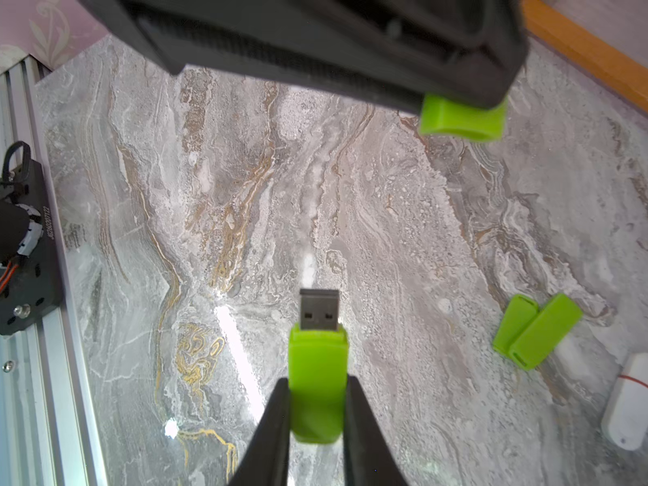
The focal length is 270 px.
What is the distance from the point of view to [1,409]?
25.5 cm

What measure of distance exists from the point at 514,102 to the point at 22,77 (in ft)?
2.201

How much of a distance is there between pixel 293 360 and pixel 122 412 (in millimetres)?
251

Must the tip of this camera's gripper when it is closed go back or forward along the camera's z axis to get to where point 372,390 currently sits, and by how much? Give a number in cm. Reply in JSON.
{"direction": "forward", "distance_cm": 11.6}

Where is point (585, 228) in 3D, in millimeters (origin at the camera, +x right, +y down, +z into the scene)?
(202, -10, 218)

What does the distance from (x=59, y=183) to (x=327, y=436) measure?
426mm

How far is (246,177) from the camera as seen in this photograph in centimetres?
28.2

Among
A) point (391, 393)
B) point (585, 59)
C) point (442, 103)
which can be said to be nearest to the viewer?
point (442, 103)

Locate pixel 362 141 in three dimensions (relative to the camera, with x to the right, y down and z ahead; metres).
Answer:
(0.038, -0.094, 0.271)

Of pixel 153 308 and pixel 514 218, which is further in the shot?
pixel 153 308

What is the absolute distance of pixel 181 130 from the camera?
0.315 metres

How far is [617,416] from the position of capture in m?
0.180

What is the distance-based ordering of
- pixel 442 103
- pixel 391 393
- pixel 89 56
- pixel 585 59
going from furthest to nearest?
pixel 89 56 > pixel 585 59 > pixel 391 393 > pixel 442 103

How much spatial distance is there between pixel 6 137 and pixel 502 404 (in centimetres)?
65.0

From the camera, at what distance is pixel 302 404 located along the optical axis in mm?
90

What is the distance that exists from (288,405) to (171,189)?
283mm

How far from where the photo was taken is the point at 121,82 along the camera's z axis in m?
0.357

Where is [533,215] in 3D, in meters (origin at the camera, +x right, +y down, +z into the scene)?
(0.170, -0.021, 0.227)

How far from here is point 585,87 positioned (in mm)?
248

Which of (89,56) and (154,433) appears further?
(89,56)

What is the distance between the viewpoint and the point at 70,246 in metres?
0.297

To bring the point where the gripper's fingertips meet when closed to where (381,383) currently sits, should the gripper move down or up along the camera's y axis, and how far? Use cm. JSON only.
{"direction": "down", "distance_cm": 5.1}

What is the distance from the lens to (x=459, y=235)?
232mm

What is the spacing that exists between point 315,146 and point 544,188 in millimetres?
203

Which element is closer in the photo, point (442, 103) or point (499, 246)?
point (442, 103)

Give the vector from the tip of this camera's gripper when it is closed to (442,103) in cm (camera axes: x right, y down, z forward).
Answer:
(3.0, -7.9, -3.3)

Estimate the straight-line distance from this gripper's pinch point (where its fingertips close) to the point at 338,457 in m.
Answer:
0.146
